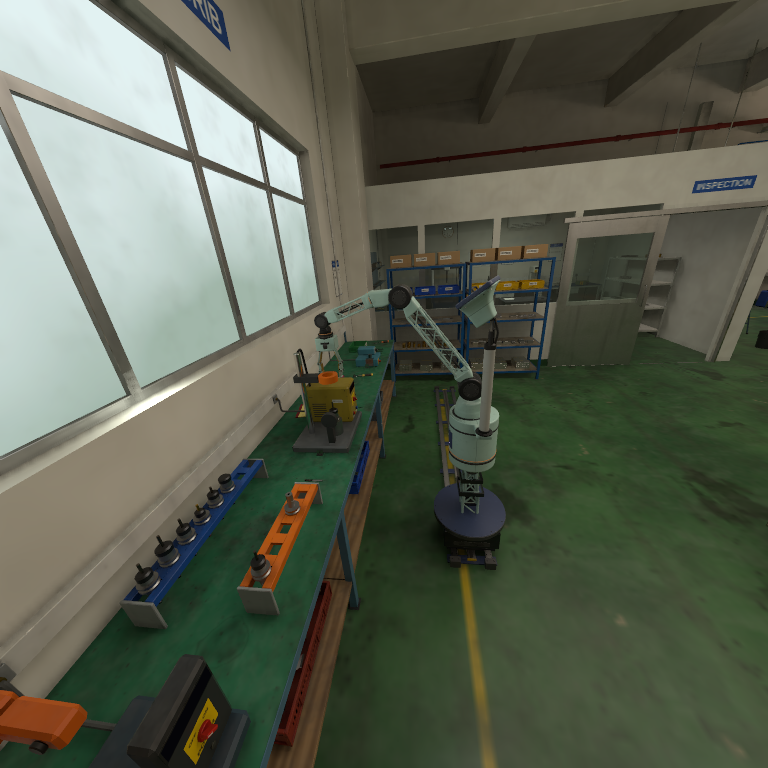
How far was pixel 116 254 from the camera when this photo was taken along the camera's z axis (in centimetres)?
120.9

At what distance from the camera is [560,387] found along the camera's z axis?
4293 mm

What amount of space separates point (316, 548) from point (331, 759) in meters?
0.92

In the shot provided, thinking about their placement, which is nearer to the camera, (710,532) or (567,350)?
(710,532)

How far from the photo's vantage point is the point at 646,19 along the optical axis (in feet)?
15.51

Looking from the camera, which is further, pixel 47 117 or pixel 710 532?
pixel 710 532

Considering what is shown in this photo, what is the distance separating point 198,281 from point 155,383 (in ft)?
2.11

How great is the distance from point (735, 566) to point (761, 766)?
1.06 m

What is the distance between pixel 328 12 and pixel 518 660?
586.4 cm

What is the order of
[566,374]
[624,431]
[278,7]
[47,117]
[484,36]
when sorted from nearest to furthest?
[47,117]
[278,7]
[624,431]
[484,36]
[566,374]

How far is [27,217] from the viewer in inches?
36.93

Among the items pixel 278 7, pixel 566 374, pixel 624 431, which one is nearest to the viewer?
pixel 278 7

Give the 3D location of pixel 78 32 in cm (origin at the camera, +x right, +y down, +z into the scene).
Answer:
(-111.9, -128.8, 108.9)

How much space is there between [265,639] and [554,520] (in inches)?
84.34

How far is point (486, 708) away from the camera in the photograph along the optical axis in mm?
1371

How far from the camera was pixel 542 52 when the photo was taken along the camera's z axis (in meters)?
5.35

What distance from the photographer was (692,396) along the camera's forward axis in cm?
379.3

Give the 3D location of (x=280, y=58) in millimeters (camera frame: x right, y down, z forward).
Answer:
(-839, -2639, 2410)

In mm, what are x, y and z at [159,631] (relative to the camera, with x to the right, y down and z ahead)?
(-752, 829, 995)

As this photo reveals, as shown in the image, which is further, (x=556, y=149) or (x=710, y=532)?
(x=556, y=149)

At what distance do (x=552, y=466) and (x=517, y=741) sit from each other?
1.99 meters

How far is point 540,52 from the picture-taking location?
210.38 inches

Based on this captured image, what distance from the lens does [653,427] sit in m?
3.25
